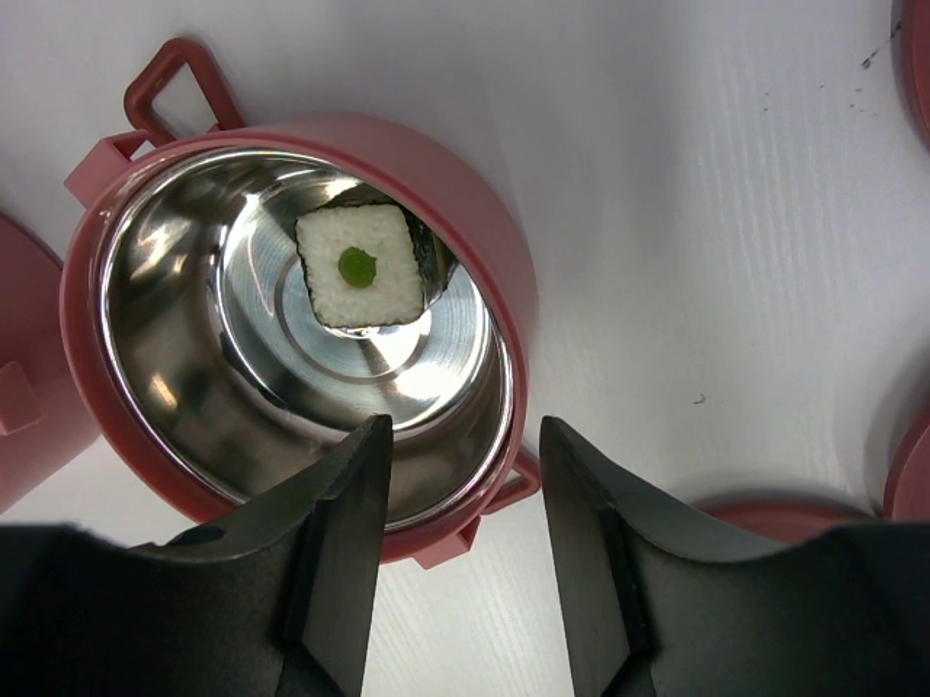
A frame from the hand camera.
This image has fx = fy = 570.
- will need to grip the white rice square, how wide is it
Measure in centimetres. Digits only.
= 3.8
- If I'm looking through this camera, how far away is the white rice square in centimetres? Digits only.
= 18.8
